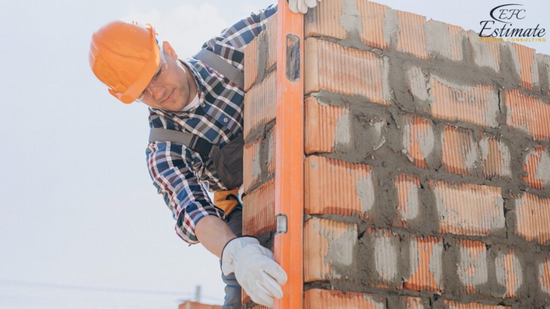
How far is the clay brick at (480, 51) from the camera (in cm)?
295.9
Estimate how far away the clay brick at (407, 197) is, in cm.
257.4
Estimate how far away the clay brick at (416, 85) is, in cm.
274.0
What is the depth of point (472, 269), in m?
2.611
